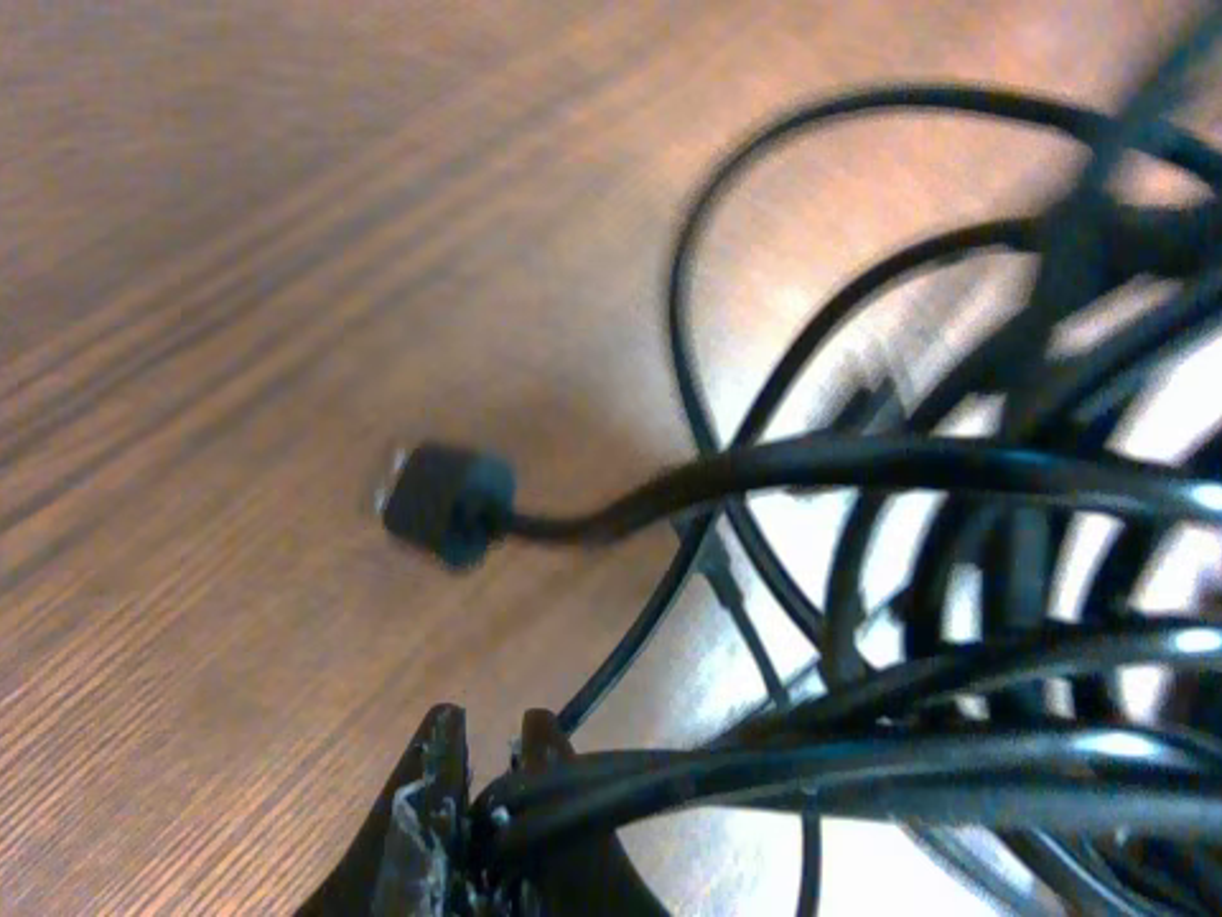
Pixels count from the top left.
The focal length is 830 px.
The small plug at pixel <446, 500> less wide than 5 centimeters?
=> yep
